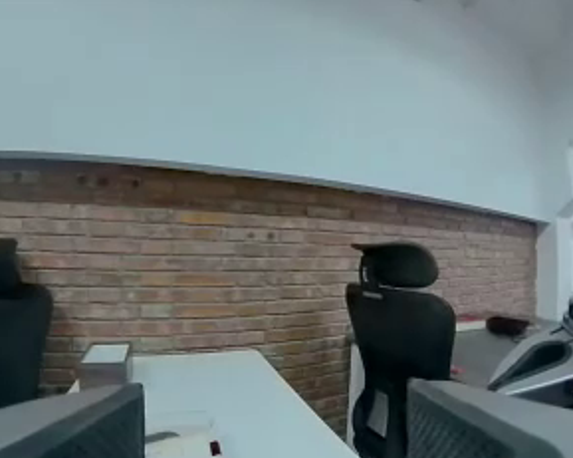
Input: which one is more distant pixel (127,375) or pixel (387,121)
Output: pixel (387,121)
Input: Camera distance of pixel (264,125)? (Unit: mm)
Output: about 1143 mm
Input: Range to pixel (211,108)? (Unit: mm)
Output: about 1063 mm
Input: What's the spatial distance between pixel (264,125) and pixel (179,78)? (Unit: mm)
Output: about 372 mm
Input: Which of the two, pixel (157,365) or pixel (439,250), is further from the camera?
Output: pixel (439,250)
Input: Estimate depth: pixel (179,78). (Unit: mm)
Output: about 1022 mm
